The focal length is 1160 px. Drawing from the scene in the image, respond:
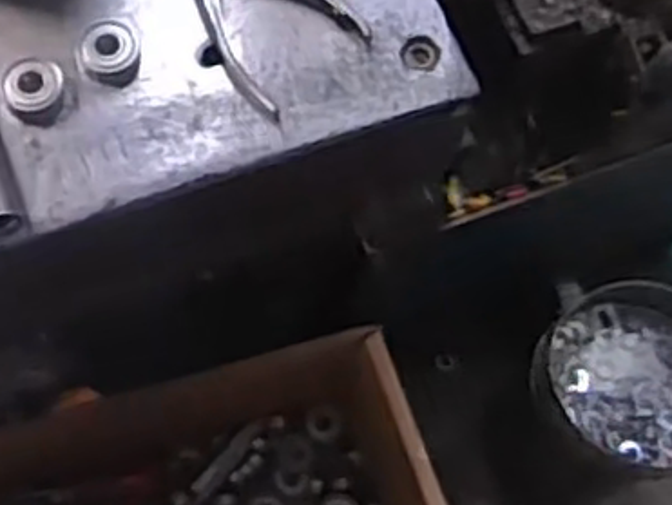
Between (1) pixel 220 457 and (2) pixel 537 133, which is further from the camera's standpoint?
(1) pixel 220 457

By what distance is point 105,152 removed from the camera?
54.8 cm

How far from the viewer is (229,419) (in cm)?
90.8

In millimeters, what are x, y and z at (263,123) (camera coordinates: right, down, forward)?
(-35, -63, 565)

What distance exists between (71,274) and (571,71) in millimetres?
405

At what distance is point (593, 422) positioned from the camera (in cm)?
79.1

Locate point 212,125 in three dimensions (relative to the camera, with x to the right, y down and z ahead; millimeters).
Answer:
(-60, -62, 561)

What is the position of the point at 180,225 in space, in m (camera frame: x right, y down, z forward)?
(-0.123, -0.021, 0.907)

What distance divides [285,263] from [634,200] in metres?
0.30

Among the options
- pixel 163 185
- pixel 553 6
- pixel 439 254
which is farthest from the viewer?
pixel 439 254

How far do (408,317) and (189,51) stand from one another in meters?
0.45

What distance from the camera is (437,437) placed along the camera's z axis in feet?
3.20

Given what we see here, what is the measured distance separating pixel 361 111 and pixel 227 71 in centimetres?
6.9

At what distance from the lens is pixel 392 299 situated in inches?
38.35

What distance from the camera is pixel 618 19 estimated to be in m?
0.72

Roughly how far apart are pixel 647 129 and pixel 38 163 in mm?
463

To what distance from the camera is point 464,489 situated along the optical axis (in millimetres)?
967

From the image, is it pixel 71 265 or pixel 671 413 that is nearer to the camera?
pixel 671 413

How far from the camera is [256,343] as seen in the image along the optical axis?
0.93 m

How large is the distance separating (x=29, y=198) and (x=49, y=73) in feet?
0.21

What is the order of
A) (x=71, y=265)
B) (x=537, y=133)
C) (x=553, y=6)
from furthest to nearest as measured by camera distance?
1. (x=71, y=265)
2. (x=537, y=133)
3. (x=553, y=6)

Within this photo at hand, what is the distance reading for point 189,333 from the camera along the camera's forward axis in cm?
91.8
